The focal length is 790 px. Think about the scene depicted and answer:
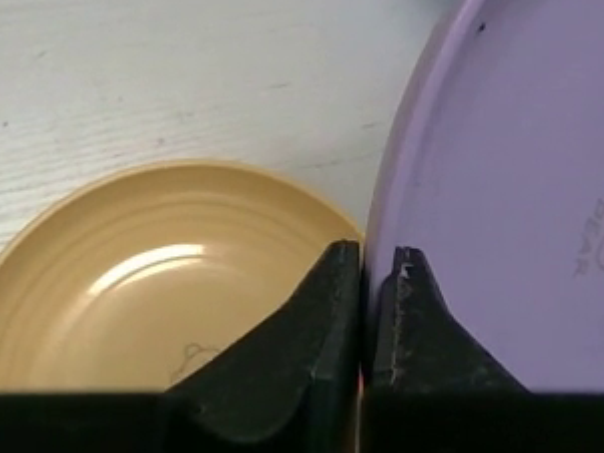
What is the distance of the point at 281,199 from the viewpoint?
376 millimetres

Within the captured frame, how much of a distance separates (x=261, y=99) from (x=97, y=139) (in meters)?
0.083

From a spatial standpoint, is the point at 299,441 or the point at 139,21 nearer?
the point at 299,441

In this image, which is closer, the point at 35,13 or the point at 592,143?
the point at 592,143

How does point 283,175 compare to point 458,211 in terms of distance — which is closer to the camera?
point 458,211

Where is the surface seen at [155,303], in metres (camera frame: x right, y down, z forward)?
(-0.063, 0.033, 0.358)

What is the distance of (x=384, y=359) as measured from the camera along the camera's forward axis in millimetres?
91

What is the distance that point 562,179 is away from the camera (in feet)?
0.564

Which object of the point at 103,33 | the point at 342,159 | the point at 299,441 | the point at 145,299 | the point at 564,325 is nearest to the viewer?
the point at 299,441

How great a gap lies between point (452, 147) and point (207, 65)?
264mm

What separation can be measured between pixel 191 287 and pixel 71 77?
0.112 metres

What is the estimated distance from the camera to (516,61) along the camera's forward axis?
6.20 inches

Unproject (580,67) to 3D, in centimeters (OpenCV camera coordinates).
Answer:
(6.2, -3.5, 16.6)

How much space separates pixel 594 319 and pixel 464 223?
2.01 inches

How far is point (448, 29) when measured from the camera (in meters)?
0.128

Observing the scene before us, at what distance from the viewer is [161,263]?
0.363 meters

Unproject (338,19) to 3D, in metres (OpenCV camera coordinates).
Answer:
(0.020, -0.115, 0.430)

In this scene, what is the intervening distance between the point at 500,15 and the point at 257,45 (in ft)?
0.888

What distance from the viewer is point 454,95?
0.493 feet

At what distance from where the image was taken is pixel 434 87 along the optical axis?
0.128 m

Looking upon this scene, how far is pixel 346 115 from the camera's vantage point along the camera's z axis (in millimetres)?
416

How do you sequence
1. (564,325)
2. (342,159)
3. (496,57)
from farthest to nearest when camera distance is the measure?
(342,159) → (564,325) → (496,57)

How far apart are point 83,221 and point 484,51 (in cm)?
23.6
